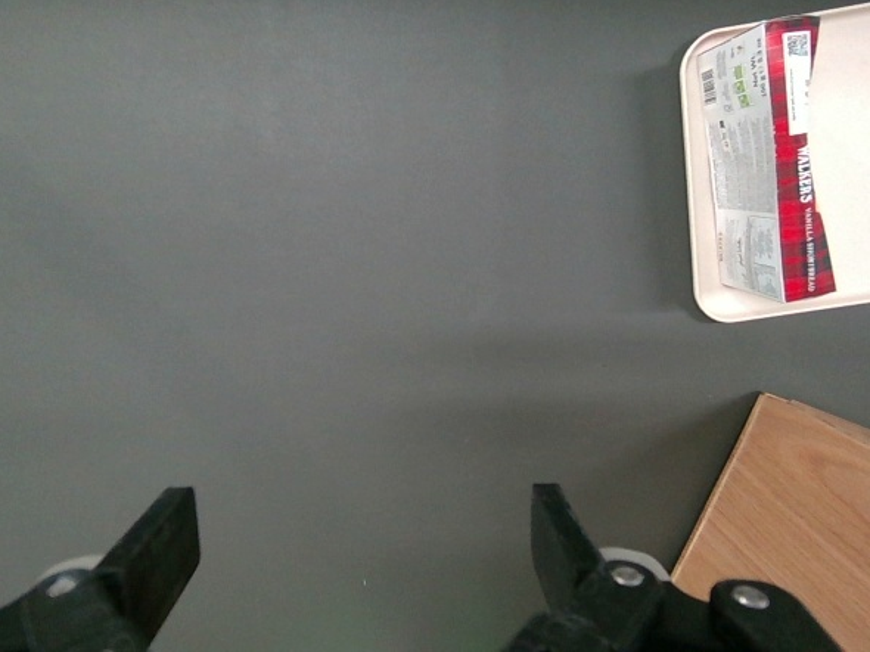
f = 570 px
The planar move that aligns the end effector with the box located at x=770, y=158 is 30 cm right and 12 cm up.
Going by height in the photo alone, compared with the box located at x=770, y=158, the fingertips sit lower.
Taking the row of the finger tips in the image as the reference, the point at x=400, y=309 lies above it.
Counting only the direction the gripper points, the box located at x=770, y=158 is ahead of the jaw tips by 30 cm.
